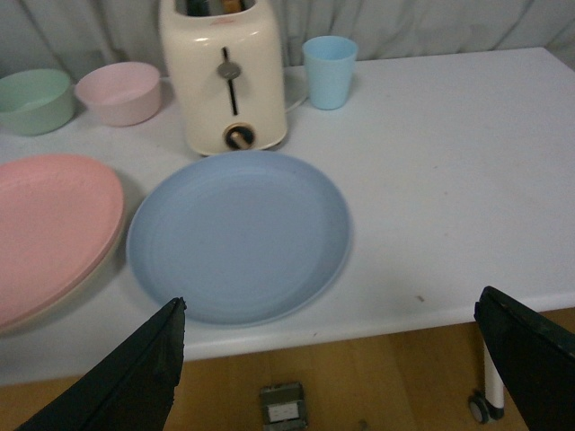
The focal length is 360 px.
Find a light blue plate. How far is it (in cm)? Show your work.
Position in the image: (243, 233)
Edge pixels: (128, 237), (349, 237)
Size in pixels = 349 - 128 = 221 px
Real size ≈ 22.2 cm
Depth = focal length * real size / size in pixels = 360 * 22.2 / 221 = 36.2 cm
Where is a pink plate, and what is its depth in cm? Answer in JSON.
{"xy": [60, 199], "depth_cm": 41.8}
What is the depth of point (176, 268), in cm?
35.9
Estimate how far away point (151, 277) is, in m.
0.342
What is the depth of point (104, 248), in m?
0.333
